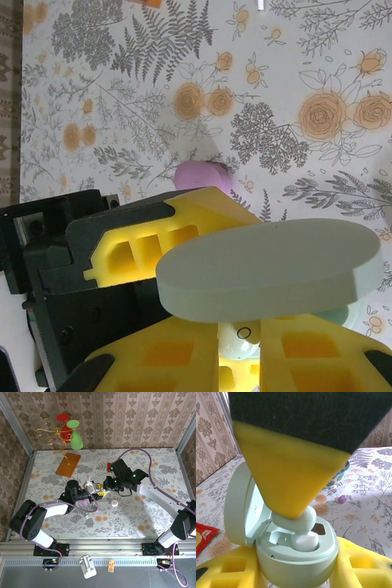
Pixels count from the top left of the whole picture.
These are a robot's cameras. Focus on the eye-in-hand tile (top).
the pink oval case at column 202, row 175 along-axis offset from the jaw tips: 22 centimetres
